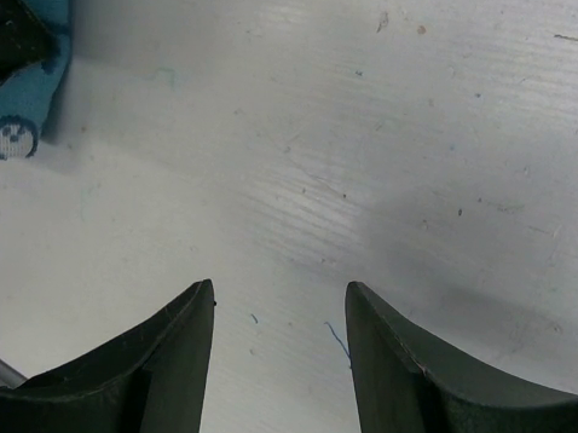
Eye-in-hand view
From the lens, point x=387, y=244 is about 194 millimetres away.
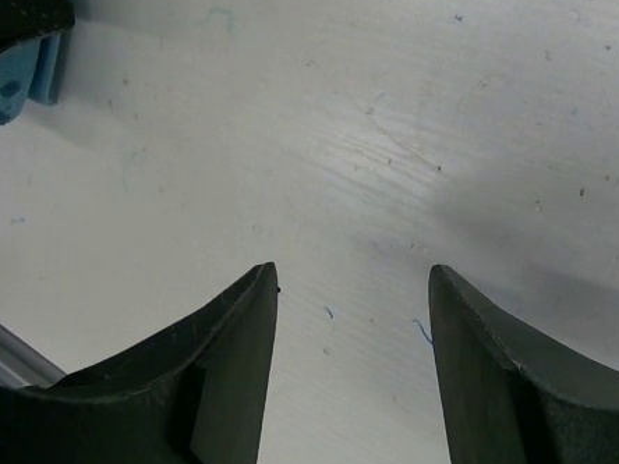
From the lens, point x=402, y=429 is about 218 millimetres away.
